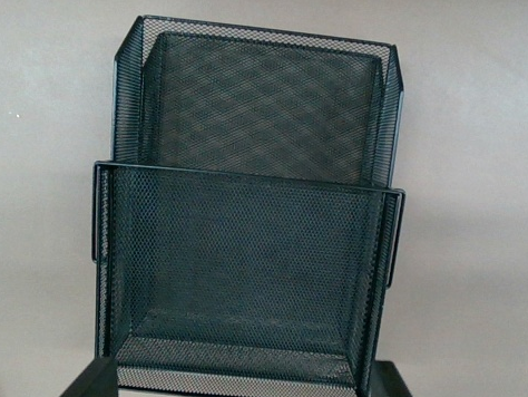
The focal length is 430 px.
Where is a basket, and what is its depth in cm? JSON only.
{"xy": [243, 283], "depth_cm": 51.2}
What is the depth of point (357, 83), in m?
0.485
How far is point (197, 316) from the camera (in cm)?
52.0
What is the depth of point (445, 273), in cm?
52.3
